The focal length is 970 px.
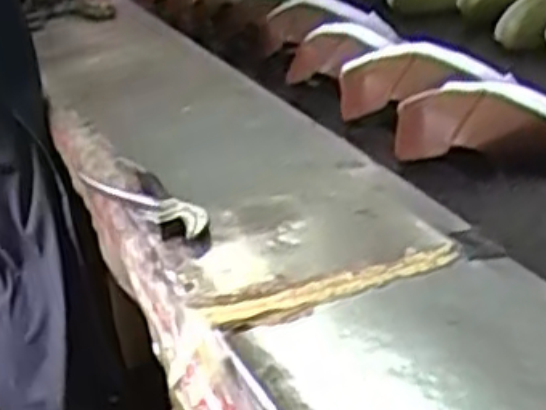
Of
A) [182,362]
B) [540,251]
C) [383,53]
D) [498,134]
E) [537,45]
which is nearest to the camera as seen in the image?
[182,362]

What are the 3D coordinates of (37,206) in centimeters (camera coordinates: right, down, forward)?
(-26.5, 0.2, 107.7)

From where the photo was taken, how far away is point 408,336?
0.60 metres

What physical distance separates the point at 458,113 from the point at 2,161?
0.54 meters

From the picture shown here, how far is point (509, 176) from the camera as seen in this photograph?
2.910 feet

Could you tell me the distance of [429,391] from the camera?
1.811ft

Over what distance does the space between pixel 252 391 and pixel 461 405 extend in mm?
118

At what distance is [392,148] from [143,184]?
24.3 centimetres

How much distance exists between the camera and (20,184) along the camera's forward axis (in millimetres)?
1147

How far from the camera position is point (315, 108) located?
110.0 cm

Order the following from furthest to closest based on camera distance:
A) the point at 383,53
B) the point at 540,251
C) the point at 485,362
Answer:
1. the point at 383,53
2. the point at 540,251
3. the point at 485,362

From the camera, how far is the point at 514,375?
553 mm

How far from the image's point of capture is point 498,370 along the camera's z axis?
557 mm

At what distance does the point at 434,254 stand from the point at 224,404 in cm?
19.8

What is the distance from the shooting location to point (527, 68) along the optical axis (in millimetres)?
1159

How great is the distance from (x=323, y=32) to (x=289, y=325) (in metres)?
0.54

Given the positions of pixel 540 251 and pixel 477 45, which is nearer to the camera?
pixel 540 251

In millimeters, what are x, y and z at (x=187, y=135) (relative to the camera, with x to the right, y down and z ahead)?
(-90, -72, 1006)

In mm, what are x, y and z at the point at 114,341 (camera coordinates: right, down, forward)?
(-234, 202, 1423)

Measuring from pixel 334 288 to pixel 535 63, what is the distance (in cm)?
61.4

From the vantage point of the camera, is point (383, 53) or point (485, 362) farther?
point (383, 53)

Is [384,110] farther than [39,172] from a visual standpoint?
No

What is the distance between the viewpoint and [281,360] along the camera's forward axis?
0.59 metres
